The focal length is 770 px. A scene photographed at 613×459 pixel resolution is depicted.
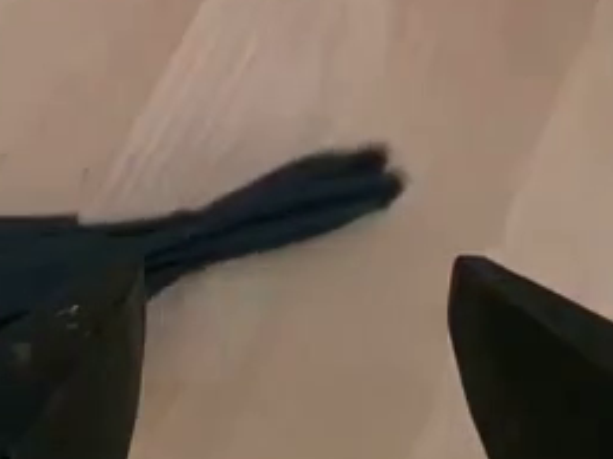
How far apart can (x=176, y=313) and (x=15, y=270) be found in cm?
3.9

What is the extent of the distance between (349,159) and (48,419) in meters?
0.130

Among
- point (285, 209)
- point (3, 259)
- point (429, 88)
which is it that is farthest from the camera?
point (429, 88)

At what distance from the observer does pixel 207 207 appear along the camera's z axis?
6.93 inches

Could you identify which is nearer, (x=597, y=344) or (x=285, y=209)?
(x=597, y=344)

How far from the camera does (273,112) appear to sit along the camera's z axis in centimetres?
18.8

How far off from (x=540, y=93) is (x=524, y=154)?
18 millimetres

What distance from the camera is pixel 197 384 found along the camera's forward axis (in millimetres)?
176

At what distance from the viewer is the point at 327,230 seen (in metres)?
0.180

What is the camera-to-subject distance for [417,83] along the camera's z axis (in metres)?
0.198

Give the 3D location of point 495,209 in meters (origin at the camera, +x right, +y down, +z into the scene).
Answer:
(0.047, -0.005, 0.199)

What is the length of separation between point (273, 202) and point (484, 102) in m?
0.065

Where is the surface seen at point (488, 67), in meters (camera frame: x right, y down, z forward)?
(0.047, -0.043, 0.203)

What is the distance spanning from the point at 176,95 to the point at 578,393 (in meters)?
0.128

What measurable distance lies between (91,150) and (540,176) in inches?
4.47

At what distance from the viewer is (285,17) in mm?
192

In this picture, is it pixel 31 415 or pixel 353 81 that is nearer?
pixel 31 415

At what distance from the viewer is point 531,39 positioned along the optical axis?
0.680ft

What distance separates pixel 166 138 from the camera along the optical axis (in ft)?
0.594

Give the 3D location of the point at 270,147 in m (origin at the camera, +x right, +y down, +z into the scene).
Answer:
(-0.009, -0.020, 0.187)

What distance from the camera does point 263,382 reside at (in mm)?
180

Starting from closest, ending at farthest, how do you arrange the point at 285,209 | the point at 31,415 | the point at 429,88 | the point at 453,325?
the point at 31,415, the point at 453,325, the point at 285,209, the point at 429,88

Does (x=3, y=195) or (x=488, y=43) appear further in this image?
(x=488, y=43)
